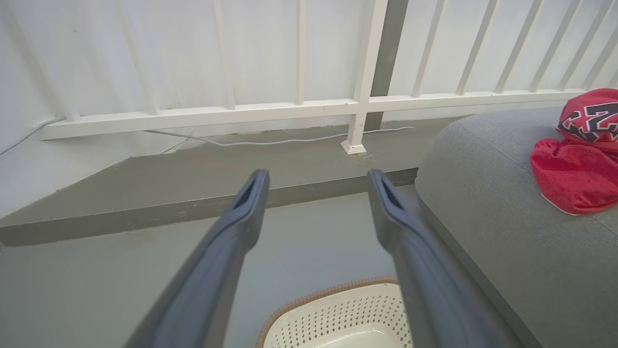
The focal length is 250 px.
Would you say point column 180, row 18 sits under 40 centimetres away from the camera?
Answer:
No
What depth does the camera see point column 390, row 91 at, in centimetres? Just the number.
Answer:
102.4
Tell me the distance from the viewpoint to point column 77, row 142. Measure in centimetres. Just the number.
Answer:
62.8
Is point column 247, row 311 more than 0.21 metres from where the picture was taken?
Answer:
Yes
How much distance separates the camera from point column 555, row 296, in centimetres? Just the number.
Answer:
36.1
